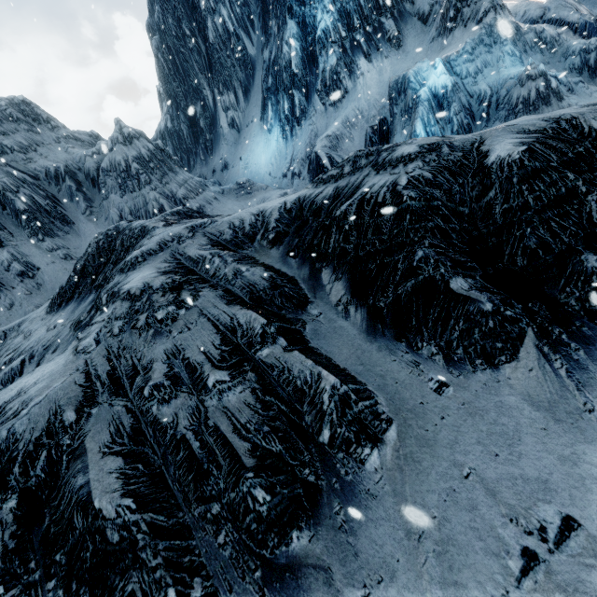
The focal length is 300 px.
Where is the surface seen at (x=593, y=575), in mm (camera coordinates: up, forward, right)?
(-1631, 1761, 1741)

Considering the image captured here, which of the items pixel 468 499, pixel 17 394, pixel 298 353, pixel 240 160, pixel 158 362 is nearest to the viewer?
pixel 468 499

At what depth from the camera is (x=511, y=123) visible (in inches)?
168

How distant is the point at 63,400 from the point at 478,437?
4.28 m

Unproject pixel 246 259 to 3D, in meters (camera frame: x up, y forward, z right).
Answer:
(0.67, 5.20, -0.90)

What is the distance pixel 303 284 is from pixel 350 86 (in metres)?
18.0

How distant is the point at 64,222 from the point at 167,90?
20026 millimetres

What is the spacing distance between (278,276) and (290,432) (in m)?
2.47

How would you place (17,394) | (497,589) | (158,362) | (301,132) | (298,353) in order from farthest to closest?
(301,132), (17,394), (158,362), (298,353), (497,589)

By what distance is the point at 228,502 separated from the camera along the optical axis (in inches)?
94.5

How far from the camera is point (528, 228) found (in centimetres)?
332

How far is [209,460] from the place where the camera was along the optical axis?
262 cm

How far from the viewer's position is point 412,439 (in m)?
2.58

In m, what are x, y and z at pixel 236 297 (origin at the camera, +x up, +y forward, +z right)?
(0.02, 4.36, -0.91)

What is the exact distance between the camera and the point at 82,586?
230 centimetres

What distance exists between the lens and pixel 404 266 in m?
3.68

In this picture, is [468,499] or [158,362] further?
[158,362]

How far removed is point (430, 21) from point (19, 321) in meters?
23.7

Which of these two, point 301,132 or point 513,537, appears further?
point 301,132

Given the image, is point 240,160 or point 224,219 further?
point 240,160

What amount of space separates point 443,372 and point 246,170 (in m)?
22.9

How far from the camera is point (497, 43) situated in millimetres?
10242

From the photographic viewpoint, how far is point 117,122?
16031 millimetres
